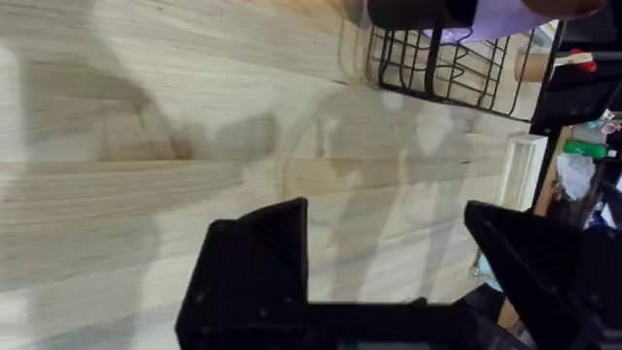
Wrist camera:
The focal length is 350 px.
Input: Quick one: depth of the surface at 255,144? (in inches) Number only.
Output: 14.0
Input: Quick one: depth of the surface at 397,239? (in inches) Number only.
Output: 23.5
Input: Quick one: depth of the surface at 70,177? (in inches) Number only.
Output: 10.1
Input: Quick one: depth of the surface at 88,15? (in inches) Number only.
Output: 9.4
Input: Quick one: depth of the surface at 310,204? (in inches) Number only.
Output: 17.0
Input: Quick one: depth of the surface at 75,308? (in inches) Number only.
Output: 11.0
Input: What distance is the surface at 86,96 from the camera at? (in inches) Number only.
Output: 9.9
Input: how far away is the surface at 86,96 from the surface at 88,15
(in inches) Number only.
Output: 2.2
